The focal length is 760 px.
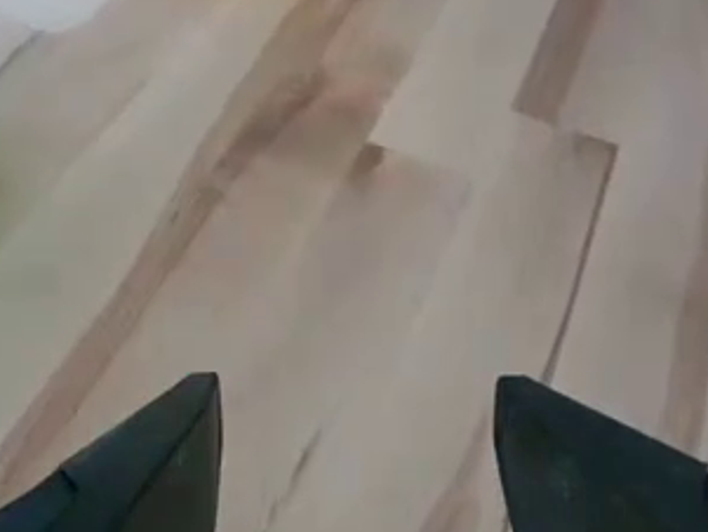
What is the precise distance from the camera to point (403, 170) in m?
0.279

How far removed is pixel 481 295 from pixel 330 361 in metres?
0.055

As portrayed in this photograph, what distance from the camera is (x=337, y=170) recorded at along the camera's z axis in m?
0.275

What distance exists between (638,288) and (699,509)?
198 millimetres

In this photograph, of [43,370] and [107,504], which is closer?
[107,504]

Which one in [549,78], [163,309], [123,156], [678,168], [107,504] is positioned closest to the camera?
[107,504]

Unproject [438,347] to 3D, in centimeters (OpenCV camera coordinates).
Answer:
(2.5, 2.5, 23.4)

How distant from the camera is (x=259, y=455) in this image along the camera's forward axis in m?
0.206

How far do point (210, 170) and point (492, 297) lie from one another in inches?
4.21

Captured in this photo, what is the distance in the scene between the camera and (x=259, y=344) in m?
0.227

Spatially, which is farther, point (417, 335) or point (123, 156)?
point (123, 156)

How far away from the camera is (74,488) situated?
69 millimetres

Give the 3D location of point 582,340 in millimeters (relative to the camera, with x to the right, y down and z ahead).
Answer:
(70, 23, 242)

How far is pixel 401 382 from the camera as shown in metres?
0.225

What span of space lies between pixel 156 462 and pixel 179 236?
181mm

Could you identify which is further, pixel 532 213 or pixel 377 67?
pixel 377 67

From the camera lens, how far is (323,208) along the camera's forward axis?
26.3 cm

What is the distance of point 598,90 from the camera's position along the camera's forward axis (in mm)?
319

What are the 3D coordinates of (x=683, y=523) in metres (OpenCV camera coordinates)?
(0.028, 0.022, 0.067)

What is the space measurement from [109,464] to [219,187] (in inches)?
7.78

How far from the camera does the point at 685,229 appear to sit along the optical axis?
276 mm

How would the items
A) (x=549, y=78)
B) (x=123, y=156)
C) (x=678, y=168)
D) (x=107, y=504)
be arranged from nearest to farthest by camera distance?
(x=107, y=504), (x=123, y=156), (x=678, y=168), (x=549, y=78)

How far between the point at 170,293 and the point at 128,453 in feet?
0.530
